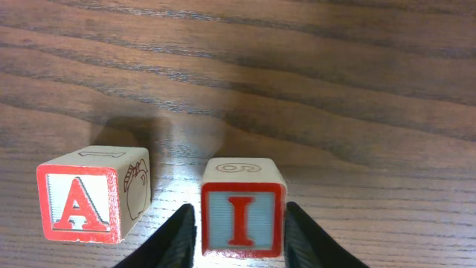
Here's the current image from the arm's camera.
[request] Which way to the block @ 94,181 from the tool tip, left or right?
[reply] Left for the block @ 94,181.
